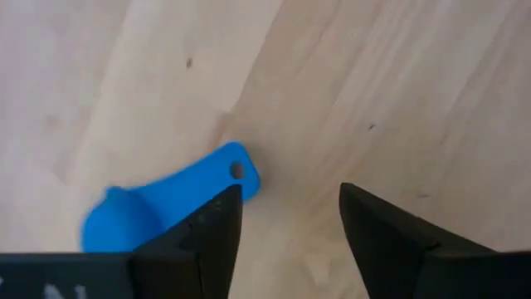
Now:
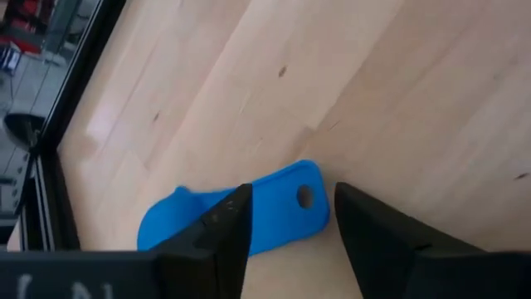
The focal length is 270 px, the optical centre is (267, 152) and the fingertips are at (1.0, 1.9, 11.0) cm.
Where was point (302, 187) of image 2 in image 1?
[233, 163]
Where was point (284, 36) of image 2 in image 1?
[182, 29]
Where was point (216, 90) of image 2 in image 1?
[121, 86]
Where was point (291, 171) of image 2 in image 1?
[220, 152]
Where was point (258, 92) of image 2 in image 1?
[169, 84]
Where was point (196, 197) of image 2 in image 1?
[132, 193]
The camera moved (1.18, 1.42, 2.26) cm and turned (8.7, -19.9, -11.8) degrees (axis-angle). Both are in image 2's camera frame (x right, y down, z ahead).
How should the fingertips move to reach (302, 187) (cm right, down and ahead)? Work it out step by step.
In image 1: (233, 163)
Lens distortion: small
Corrected for the turn = (233, 163) rotated by (-8.7, 19.9, 11.8) degrees = (322, 208)
Disparity in y = 208 - 187 = 21 px
Pixels from centre = 208 - 152 = 56 px
Depth = (focal length * move down - pixels from centre * move ahead) / disparity = (270 * 1.42 - 56 * 2.26) / 21 = (383.4 - 126.56) / 21 = 256.84 / 21 = 12.2 cm
Right of the camera = (x - centre x) * depth / focal length = (302 - 267) * 12.2 / 270 = 1.6 cm
Down from the camera = (y - centre y) * depth / focal length = (187 - 152) * 12.2 / 270 = 1.6 cm
From the fingertips = (right, down, depth) - fingertips = (1.6, 1.6, 12.2) - (1.0, 1.9, 11.0) = (0.6, -0.3, 1.2) cm
Between the fingers? maybe
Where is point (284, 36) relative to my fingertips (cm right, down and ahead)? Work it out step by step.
In image 1: (182, 29)
Lens distortion: small
Corrected for the turn = (182, 29) rotated by (-8.7, 19.9, 11.8) degrees = (300, 75)
Disparity in y = 75 - 36 = 39 px
Pixels from centre = 75 - 152 = -77 px
Depth = (focal length * move down - pixels from centre * move ahead) / disparity = (270 * 1.42 - (-77) * 2.26) / 39 = (383.4 - (-174.02)) / 39 = 557.42 / 39 = 14.3 cm
Right of the camera = (x - centre x) * depth / focal length = (284 - 267) * 14.3 / 270 = 0.9 cm
Down from the camera = (y - centre y) * depth / focal length = (36 - 152) * 14.3 / 270 = -6.1 cm
From the fingertips = (right, down, depth) - fingertips = (0.9, -6.1, 14.3) - (1.0, 1.9, 11.0) = (-0.1, -8.0, 3.3) cm
Between the fingers? no
